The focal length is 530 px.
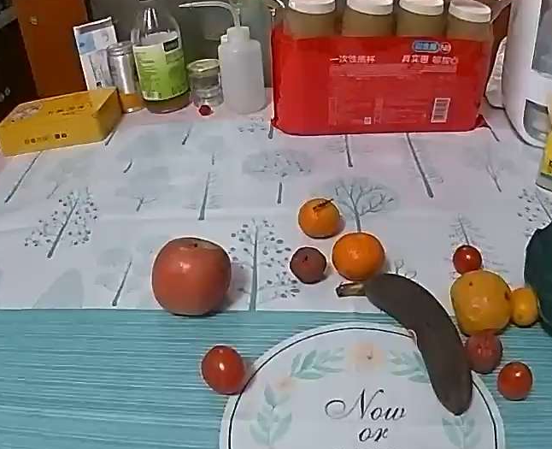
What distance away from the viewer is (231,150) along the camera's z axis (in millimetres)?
678

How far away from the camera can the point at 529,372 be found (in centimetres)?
35.0

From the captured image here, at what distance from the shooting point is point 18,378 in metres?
0.40

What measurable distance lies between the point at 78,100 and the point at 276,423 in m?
0.62

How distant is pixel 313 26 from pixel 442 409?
17.63 inches

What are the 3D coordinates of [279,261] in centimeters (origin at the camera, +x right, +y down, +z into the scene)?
(0.4, 3.4, 49.5)

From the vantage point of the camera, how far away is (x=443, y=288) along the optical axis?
45.5 centimetres

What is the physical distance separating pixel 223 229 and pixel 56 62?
21.64 inches

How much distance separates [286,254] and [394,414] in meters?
0.20

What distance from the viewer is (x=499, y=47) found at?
77.5 centimetres

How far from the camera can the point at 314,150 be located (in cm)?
66.7

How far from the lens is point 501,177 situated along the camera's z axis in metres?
0.61

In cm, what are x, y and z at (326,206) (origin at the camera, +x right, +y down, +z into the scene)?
(4.9, -1.8, 50.8)

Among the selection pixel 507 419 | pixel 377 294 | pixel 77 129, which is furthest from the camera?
pixel 77 129

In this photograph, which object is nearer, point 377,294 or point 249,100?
point 377,294

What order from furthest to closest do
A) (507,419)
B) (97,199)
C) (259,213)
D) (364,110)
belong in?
(364,110) → (97,199) → (259,213) → (507,419)

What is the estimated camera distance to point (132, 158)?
2.244 feet

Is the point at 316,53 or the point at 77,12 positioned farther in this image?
the point at 77,12

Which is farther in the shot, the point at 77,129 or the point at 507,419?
the point at 77,129

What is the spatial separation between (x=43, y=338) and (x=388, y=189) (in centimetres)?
39.4

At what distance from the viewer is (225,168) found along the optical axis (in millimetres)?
642

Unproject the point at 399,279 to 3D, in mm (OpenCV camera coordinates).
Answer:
(103, 43, 429)

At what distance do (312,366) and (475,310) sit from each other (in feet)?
0.45
